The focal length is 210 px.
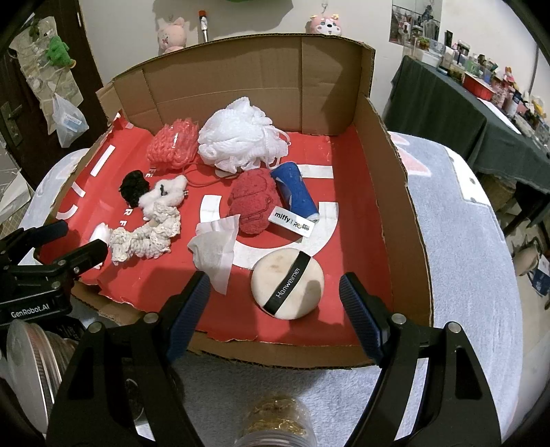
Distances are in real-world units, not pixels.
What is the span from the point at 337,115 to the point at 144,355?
28.9cm

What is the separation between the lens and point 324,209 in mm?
201

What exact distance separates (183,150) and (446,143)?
81.7 centimetres

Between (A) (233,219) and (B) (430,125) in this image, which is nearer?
(A) (233,219)

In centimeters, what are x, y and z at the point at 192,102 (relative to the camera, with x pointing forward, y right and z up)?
(24.6, -11.1, 16.1)

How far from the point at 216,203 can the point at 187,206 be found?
0.033m

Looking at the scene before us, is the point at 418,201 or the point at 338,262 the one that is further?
the point at 418,201

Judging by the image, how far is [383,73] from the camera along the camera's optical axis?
2.667ft

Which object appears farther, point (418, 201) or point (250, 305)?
point (418, 201)

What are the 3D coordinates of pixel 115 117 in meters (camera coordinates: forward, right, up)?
(0.225, -0.236, 0.153)

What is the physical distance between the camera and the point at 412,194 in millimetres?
207

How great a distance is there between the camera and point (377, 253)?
0.149 meters

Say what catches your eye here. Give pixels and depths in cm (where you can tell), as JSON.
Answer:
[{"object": "round powder puff", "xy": [287, 285], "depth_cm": 14.7}, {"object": "dark cluttered table", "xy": [463, 102]}, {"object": "pale towel", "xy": [461, 240]}, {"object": "blue roll", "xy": [295, 191], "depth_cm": 19.5}, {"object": "red plush", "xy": [252, 203], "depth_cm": 17.0}, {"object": "tissue", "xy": [216, 250], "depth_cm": 15.5}]

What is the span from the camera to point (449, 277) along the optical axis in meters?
0.149

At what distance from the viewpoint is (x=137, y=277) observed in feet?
0.546

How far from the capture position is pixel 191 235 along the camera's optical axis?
191mm

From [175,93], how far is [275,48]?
148 millimetres

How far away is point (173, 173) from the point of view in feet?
0.804
